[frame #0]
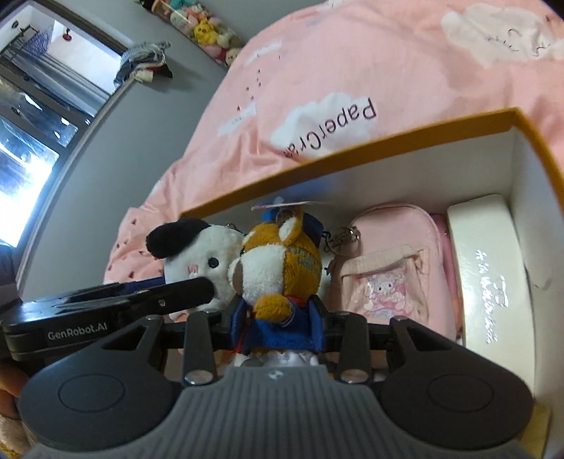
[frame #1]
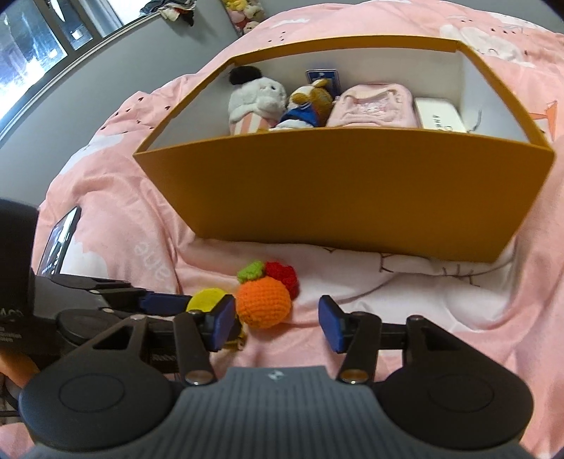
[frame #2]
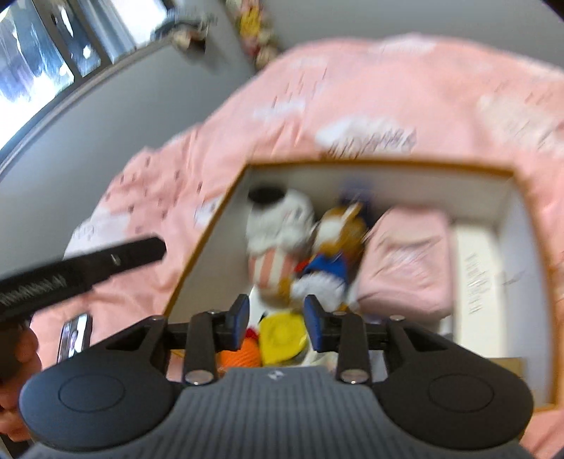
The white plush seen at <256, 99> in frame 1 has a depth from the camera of 27.1 centimetres.
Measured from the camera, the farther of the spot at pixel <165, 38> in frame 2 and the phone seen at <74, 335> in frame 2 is the spot at pixel <165, 38> in frame 2.
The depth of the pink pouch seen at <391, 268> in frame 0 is 16.5 centimetres.
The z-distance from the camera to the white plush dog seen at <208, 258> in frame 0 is 17.3 centimetres.
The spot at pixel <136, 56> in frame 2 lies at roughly 107.0 centimetres from the camera.
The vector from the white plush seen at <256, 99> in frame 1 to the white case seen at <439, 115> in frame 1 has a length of 20.9 centimetres.
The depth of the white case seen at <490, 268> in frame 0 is 13.8 centimetres.
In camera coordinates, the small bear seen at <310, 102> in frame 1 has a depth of 24.8 centimetres.
